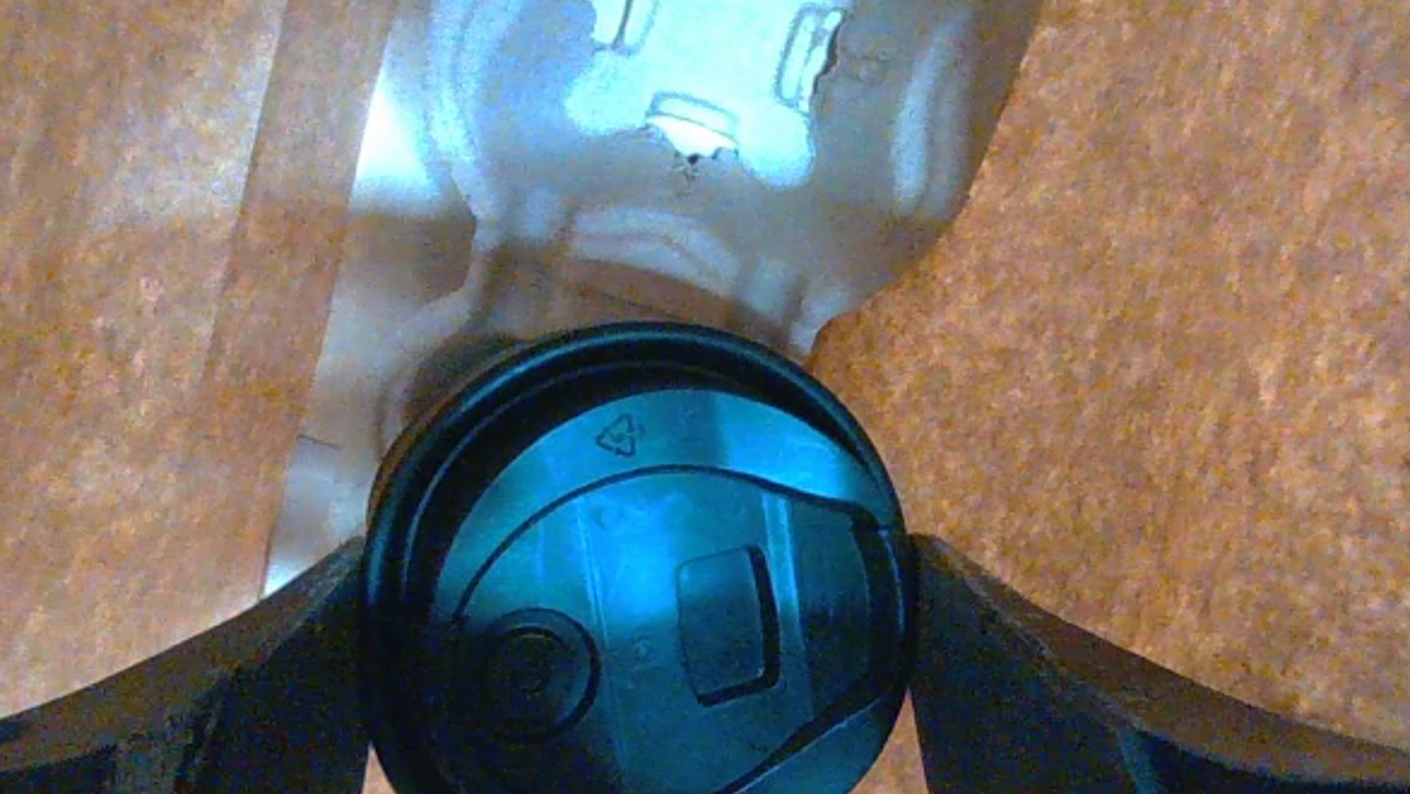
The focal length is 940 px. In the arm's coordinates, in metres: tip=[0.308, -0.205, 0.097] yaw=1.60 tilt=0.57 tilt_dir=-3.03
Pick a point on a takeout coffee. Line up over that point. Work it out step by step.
Takeout coffee: at (636, 612)
Spot straight below the gripper: (649, 548)
Gap right in the image ≈ 0.000 m
Gap up in the image ≈ 0.001 m
Image right, in the arm's axes = (cos(yaw), sin(yaw)) = (cos(1.60), sin(1.60)) = (-0.029, 1.000)
Image up, in the arm's axes = (-sin(yaw), cos(yaw)) = (-1.000, -0.029)
Move = gap right * image right + gap up * image up = 0.000 * (-0.029, 1.000) + 0.001 * (-1.000, -0.029) = (-0.001, 0.000) m
Target = tip + move = (0.308, -0.205) + (-0.001, 0.000) = (0.307, -0.205) m
Length of the move = sqrt((-0.001)^2 + 0.000^2) = 0.001 m
Lined up before moving (within 0.02 m)? 0.001 < 0.02, so yes
